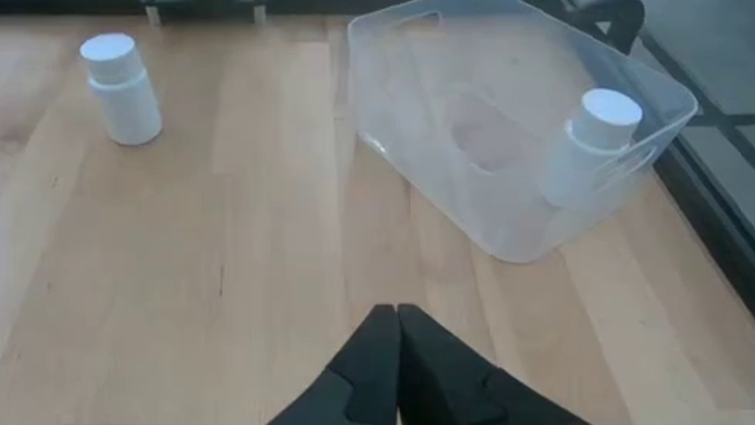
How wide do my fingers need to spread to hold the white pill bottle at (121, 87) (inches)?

about 1.4 inches

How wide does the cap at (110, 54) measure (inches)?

about 1.4 inches

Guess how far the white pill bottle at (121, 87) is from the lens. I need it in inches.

about 13.7 inches

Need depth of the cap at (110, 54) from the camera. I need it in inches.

about 13.2 inches

